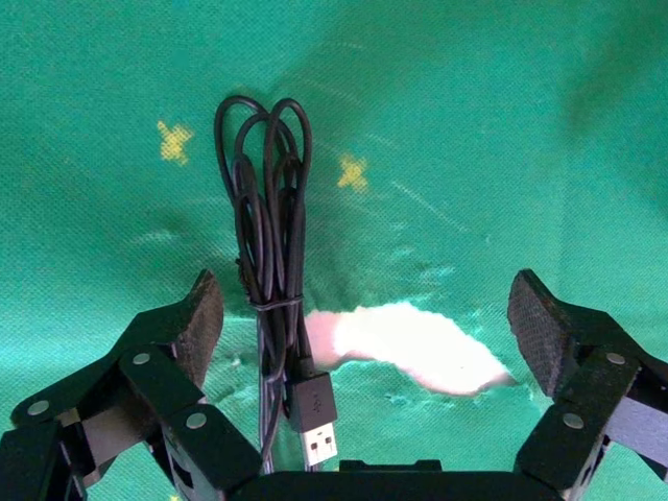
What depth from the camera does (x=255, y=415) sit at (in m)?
0.177

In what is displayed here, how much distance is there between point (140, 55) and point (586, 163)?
179mm

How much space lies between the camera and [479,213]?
0.606ft

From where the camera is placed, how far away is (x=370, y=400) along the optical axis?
0.184 metres

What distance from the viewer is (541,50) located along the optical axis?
18.3 cm

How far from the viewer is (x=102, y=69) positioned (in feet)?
0.503

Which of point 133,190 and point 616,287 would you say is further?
point 616,287

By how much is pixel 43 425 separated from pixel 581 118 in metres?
0.209

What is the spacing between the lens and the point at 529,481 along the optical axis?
2.62 inches

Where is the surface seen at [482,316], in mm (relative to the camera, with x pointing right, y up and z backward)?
(62, -28, -190)

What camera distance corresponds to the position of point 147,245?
6.37 inches

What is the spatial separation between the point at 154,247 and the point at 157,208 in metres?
0.014

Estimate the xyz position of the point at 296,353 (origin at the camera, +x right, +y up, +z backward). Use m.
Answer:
(-0.014, -0.037, -0.165)

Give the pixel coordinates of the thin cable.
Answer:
(268, 239)

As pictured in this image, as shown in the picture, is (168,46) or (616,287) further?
(616,287)

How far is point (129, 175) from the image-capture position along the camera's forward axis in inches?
6.24

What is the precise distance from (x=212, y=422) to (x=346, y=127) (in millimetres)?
121
